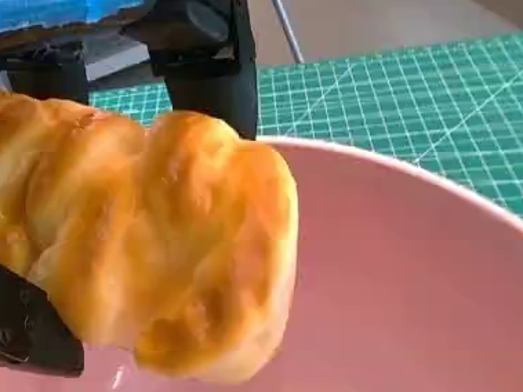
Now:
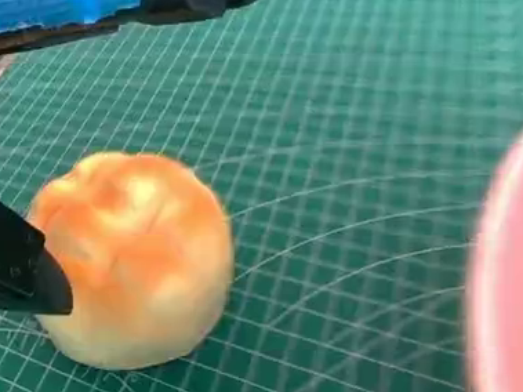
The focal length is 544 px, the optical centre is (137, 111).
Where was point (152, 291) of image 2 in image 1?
out of view
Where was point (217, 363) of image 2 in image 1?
out of view
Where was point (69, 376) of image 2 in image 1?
out of view
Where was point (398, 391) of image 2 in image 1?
out of view
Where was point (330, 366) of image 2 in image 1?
out of view
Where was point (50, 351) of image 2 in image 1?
out of view
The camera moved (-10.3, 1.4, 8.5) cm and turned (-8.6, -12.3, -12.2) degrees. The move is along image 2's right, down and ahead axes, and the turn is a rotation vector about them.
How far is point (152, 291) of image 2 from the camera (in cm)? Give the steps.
Match in image 1: out of view, so can't triangulate
Depth by eye ≈ 16.1 cm
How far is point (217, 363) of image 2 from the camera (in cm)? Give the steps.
Match in image 1: out of view, so can't triangulate
Depth by eye ≈ 18.1 cm
